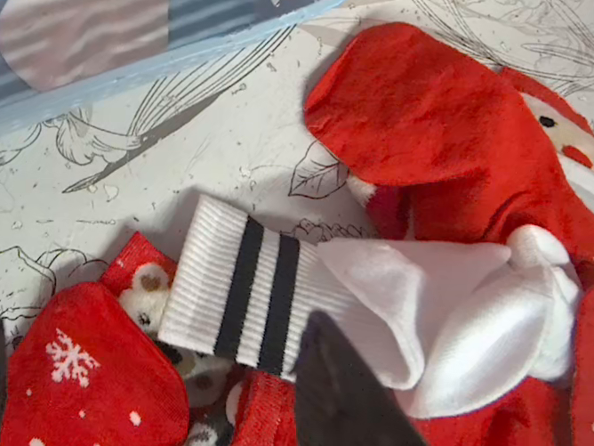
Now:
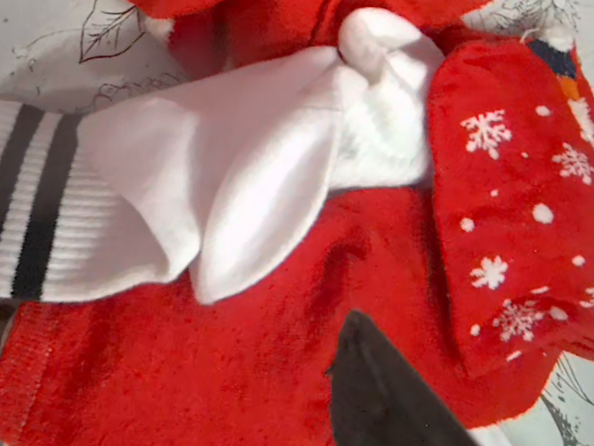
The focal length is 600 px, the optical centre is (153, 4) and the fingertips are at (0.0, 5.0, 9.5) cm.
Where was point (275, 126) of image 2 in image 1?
[496, 294]
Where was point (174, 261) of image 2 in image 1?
[412, 375]
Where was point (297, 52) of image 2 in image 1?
[479, 243]
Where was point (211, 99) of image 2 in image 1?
[426, 259]
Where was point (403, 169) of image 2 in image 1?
[548, 365]
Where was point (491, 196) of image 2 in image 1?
out of view
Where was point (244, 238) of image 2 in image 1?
[460, 374]
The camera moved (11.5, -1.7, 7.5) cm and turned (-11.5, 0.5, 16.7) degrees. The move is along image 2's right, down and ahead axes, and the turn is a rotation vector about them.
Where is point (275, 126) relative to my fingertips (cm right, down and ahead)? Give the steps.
Same point in image 1: (496, 294)
Lens distortion: small
Corrected for the turn = (496, 294) rotated by (11.5, -0.5, -16.7) degrees = (518, 57)
Disparity in x = 518 - 275 = 243 px
Pixels from centre = 518 - 153 = 365 px
Depth = (focal length * move right - pixels from centre * move ahead) / disparity = (600 * 11.5 - 365 * 7.5) / 243 = (6900 - 2737.5) / 243 = 4162.5 / 243 = 17.1 cm
Right of the camera ≈ 3.5 cm
Down from the camera ≈ 3.3 cm
From the fingertips = (right, down, depth) - fingertips = (3.5, 3.3, 17.1) - (0.0, 5.0, 9.5) = (3.5, -1.7, 7.6) cm
Between the fingers? no
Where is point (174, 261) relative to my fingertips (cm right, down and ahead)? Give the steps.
Same point in image 1: (412, 375)
Lens distortion: small
Corrected for the turn = (412, 375) rotated by (11.5, -0.5, -16.7) degrees = (456, 147)
Disparity in x = 456 - 174 = 282 px
Pixels from centre = 456 - 153 = 303 px
Depth = (focal length * move right - pixels from centre * move ahead) / disparity = (600 * 11.5 - 303 * 7.5) / 282 = (6900 - 2272.5) / 282 = 4627.5 / 282 = 16.4 cm
Right of the camera ≈ 0.6 cm
Down from the camera ≈ 6.6 cm
From the fingertips = (right, down, depth) - fingertips = (0.6, 6.6, 16.4) - (0.0, 5.0, 9.5) = (0.6, 1.6, 6.9) cm
Between the fingers? no
